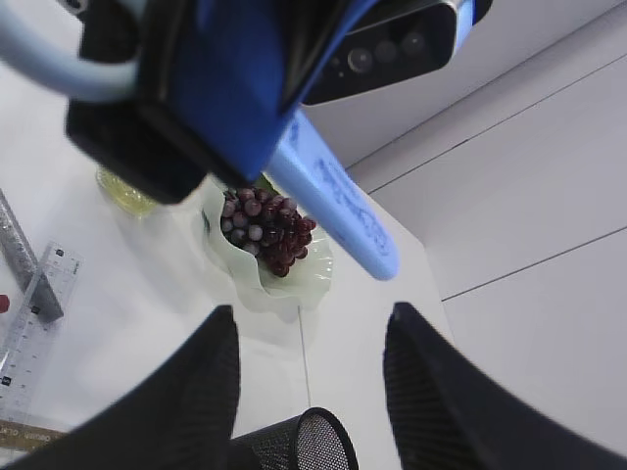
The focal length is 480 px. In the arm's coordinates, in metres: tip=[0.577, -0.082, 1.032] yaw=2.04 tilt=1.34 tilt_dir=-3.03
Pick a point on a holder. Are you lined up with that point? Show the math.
Holder: pixel (293, 441)
Going straight down, the gripper lands: left of the image
Error right in the image: about 0.208 m
Error up in the image: about 0.048 m
Image right, in the arm's axes = (cos(yaw), sin(yaw)) = (cos(2.04), sin(2.04)) = (-0.452, 0.892)
Image up, in the arm's axes = (-sin(yaw), cos(yaw)) = (-0.892, -0.452)
Move = error right * image right + error up * image up = 0.208 * (-0.452, 0.892) + 0.048 * (-0.892, -0.452) = (-0.137, 0.164) m
New position = tip + move = (0.577, -0.082) + (-0.137, 0.164) = (0.440, 0.082) m
Length of the move = sqrt((-0.137)^2 + 0.164^2) = 0.214 m
Lined up (within 0.02 m)? 0.214 >= 0.02, so no
